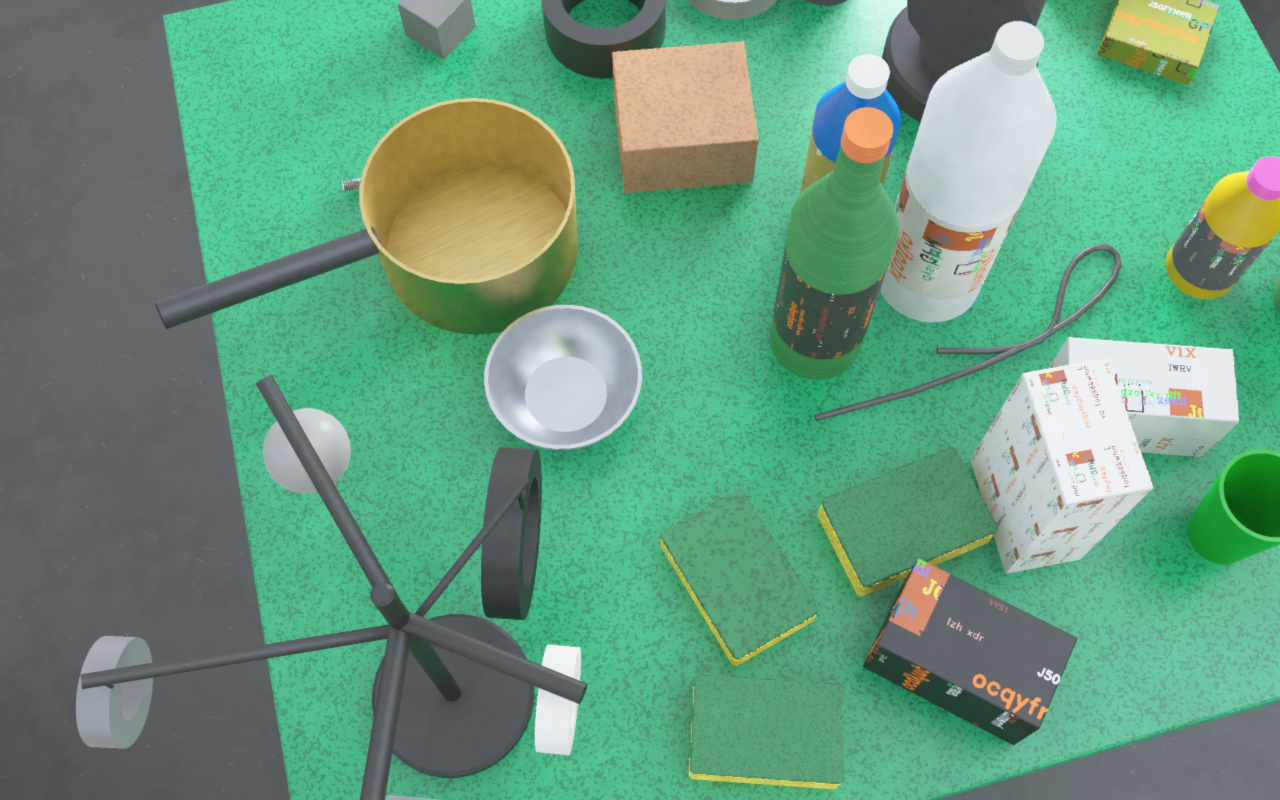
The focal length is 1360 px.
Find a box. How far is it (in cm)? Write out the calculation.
Pixel: (970, 653)
Endpoints: (888, 613), (1053, 695)
Size in pixels = sqrt((1053 - 888)^2 + (695 - 613)^2) = 184 px
Real size ≈ 12.3 cm
Distance from the camera = focal length * real size / size in pixels = 1360 * 12.3 / 184 = 90.9 cm
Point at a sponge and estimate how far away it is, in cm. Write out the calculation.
Pixel: (906, 520)
Endpoints: (835, 550), (977, 490)
Size in pixels = sqrt((977 - 835)^2 + (550 - 490)^2) = 154 px
Real size ≈ 11.9 cm
Distance from the camera = focal length * real size / size in pixels = 1360 * 11.9 / 154 = 105.1 cm
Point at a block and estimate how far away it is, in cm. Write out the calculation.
Pixel: (437, 23)
Endpoints: (404, 30), (471, 30)
Size in pixels = 471 - 404 = 67 px
Real size ≈ 6.0 cm
Distance from the camera = focal length * real size / size in pixels = 1360 * 6.0 / 67 = 121.8 cm
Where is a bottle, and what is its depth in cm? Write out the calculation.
Pixel: (1227, 232)
Endpoints: (1203, 203), (1263, 249)
Size in pixels = sqrt((1263 - 1203)^2 + (249 - 203)^2) = 76 px
Real size ≈ 5.8 cm
Distance from the camera = focal length * real size / size in pixels = 1360 * 5.8 / 76 = 103.8 cm
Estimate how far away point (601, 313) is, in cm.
108.4
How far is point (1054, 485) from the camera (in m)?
0.900
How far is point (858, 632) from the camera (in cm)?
102.2
